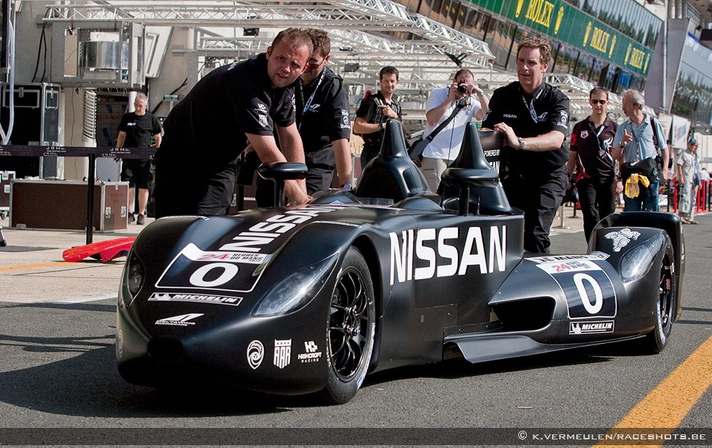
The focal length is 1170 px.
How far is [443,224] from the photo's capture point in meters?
4.92

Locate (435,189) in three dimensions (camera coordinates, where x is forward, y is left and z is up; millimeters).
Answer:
(10078, -684, 300)

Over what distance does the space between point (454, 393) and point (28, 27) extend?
17806 mm

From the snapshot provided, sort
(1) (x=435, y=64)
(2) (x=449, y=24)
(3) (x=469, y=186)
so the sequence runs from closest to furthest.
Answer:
(3) (x=469, y=186) < (1) (x=435, y=64) < (2) (x=449, y=24)

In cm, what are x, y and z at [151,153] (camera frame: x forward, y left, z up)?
(1233, 216, 75)

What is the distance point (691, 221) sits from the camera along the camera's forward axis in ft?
76.5

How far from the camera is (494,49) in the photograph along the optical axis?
41.8 meters

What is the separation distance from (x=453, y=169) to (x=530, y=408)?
1.27 m

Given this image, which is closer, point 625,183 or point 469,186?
point 469,186

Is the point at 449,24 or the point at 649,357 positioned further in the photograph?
the point at 449,24

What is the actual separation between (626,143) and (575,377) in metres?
6.75

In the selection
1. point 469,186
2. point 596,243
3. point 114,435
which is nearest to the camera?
point 114,435

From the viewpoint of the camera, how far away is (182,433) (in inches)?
144

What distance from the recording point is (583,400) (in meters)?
4.51

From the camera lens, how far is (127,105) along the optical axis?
74.8 feet

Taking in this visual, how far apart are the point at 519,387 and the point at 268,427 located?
1333 millimetres

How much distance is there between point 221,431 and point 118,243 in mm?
7045

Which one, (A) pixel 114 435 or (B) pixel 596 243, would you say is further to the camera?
(B) pixel 596 243

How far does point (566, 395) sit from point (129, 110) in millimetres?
16897

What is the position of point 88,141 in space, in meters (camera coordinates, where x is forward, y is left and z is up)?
(21.59, 4.94, 1.53)

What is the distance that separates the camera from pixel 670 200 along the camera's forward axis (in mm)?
31328

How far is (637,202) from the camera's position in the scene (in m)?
11.4

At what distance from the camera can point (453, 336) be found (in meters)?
4.96
